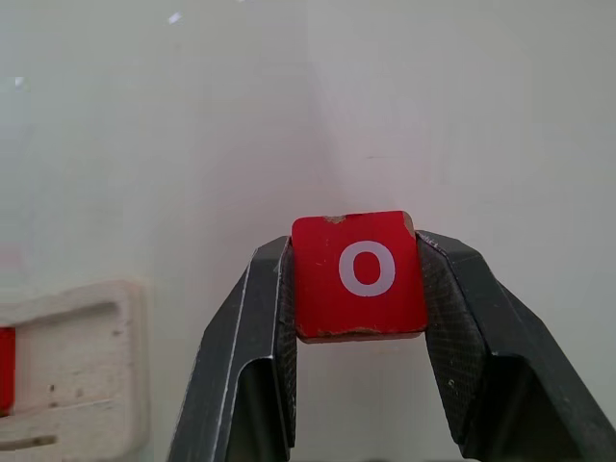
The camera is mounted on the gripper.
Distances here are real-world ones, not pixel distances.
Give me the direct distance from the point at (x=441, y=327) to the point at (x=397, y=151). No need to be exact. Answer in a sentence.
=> Going straight from the point at (x=441, y=327) to the point at (x=397, y=151) covers 0.07 metres.
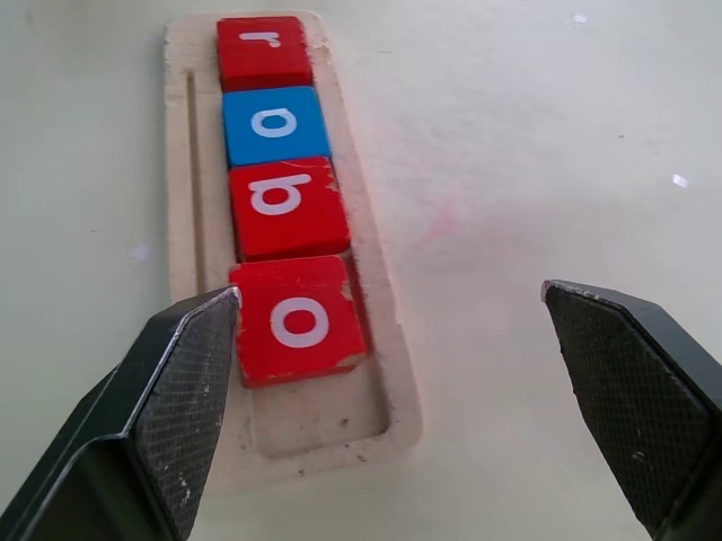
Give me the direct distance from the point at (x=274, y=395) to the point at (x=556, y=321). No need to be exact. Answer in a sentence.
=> Going straight from the point at (x=274, y=395) to the point at (x=556, y=321) covers 0.07 metres.
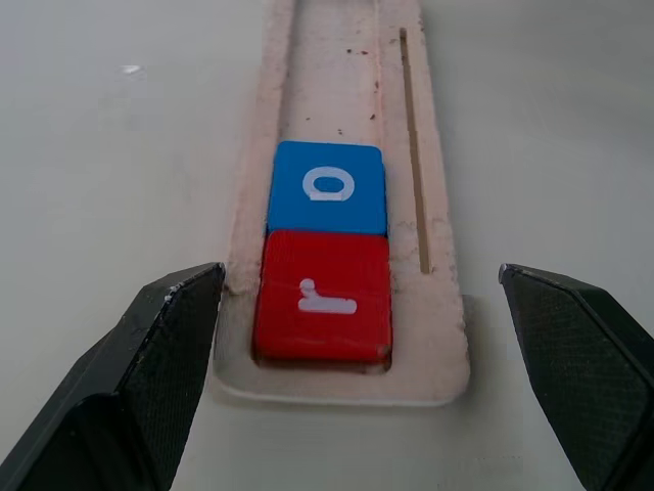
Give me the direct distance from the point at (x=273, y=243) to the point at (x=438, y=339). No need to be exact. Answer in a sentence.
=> Going straight from the point at (x=273, y=243) to the point at (x=438, y=339) covers 0.04 metres.
